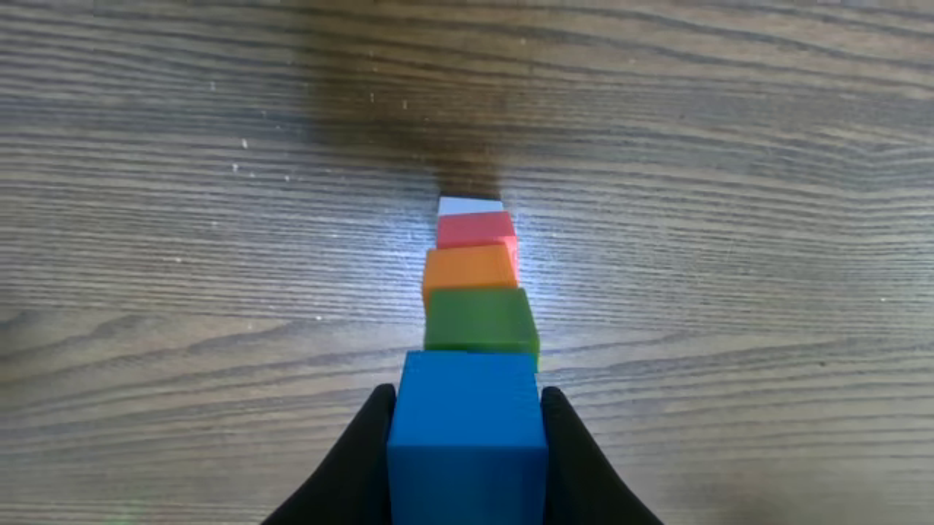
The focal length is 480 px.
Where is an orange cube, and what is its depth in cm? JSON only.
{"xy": [475, 267], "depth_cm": 13.6}
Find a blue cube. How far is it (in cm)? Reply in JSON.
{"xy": [469, 445], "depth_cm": 7.7}
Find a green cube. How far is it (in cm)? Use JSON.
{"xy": [482, 321], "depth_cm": 11.4}
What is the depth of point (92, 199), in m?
0.20
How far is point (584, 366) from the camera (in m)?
0.23
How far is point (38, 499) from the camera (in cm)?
26.0
